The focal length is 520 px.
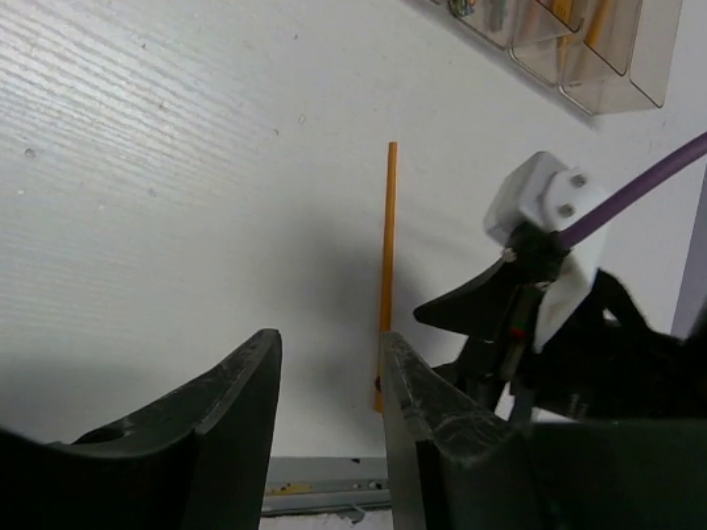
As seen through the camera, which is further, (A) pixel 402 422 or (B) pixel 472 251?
(B) pixel 472 251

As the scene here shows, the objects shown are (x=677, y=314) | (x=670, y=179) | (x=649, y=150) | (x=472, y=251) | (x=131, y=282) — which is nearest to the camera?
(x=131, y=282)

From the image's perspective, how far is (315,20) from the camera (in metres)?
0.305

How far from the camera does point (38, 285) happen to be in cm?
22.8

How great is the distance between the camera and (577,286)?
0.220 m

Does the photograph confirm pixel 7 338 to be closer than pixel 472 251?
Yes

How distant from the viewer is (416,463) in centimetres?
7.1

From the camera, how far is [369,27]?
0.331 metres

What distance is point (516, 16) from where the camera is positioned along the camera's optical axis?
1.198 feet

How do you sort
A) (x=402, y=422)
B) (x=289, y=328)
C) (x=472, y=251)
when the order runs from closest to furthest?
(x=402, y=422)
(x=289, y=328)
(x=472, y=251)

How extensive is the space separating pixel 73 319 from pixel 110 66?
118 millimetres

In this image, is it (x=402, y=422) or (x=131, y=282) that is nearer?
(x=402, y=422)

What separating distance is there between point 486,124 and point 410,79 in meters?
0.088

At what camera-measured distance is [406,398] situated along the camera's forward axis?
0.304 feet

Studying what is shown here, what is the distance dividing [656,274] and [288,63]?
56.9 centimetres

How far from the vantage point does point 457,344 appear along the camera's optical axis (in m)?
0.418

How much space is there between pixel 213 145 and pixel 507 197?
0.152 metres

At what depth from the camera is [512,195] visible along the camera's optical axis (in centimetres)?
21.8

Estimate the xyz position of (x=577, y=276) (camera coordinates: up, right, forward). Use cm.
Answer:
(-0.5, 9.3, 21.6)

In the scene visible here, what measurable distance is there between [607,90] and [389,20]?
0.739 feet

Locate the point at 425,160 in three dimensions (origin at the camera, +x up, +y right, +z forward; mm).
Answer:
(75, 51, 373)

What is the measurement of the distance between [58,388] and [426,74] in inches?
11.74

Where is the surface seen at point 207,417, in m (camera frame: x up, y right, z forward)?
(-0.025, -0.024, 0.083)
